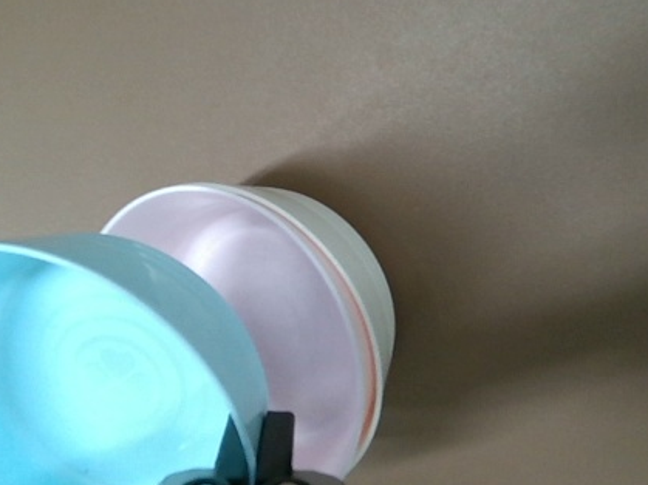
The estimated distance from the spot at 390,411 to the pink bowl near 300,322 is 5.2 centimetres.
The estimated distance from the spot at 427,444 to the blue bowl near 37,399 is 14.7 centimetres.
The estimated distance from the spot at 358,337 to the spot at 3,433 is 11.4 centimetres.
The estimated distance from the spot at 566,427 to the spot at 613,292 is 5.3 centimetres.
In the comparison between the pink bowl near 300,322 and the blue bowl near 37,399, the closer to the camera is the blue bowl.
